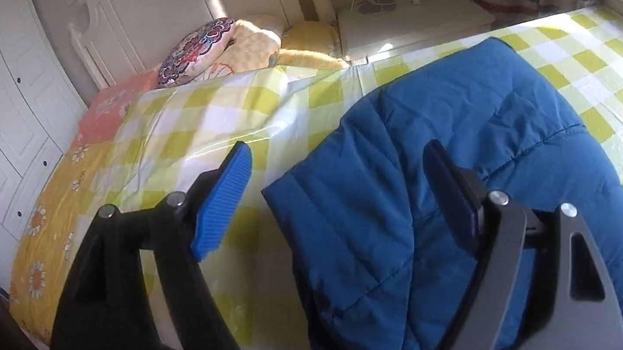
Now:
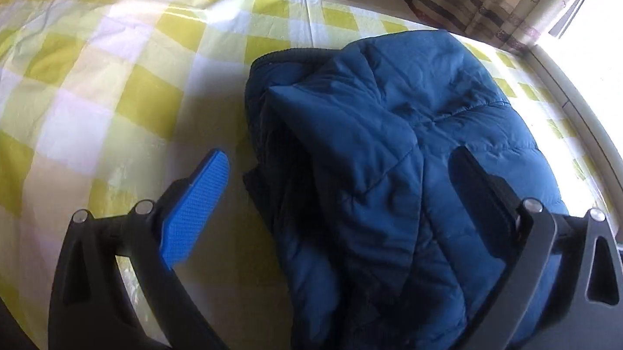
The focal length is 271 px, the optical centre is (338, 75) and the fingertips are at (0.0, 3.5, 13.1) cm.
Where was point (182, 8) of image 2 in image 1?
[243, 135]
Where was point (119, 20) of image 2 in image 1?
[193, 166]
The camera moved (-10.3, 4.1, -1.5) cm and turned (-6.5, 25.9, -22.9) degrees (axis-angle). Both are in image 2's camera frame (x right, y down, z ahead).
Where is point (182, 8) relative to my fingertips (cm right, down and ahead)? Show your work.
In image 1: (243, 135)
Lens distortion: too large to triangulate
Depth by eye ≈ 28.0 cm
Right of the camera ≈ -18.9 cm
Down from the camera ≈ -8.0 cm
Offset = (right, down, depth) − fingertips = (-18.9, -8.0, 28.0) − (0.0, 3.5, 13.1) = (-18.9, -11.5, 14.9) cm
If I closed now, would that point be between the fingertips? no
